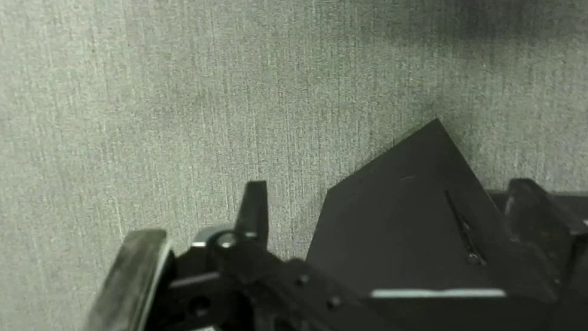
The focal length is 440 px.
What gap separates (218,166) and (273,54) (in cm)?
34.9

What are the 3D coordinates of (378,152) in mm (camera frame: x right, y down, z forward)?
(220, -34, 1130)

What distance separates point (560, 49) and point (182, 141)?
969mm

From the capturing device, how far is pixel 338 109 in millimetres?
1118

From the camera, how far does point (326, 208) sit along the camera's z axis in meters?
0.993

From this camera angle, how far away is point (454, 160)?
72.2 centimetres

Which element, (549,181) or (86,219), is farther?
(86,219)

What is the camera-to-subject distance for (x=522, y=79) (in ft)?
3.300

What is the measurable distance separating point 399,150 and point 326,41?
0.324 meters

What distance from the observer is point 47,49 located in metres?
1.222

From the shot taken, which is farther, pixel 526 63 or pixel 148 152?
pixel 148 152

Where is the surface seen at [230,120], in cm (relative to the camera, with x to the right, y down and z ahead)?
(-17.0, -12.3, 118.2)

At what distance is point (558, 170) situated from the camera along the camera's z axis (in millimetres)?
1048

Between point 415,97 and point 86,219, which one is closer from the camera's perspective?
point 415,97

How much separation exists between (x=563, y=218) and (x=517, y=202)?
1.02 inches

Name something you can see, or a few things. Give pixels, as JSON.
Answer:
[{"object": "door", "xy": [399, 221]}]

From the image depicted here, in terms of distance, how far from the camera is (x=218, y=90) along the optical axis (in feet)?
3.815

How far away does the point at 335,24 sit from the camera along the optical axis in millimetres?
1055
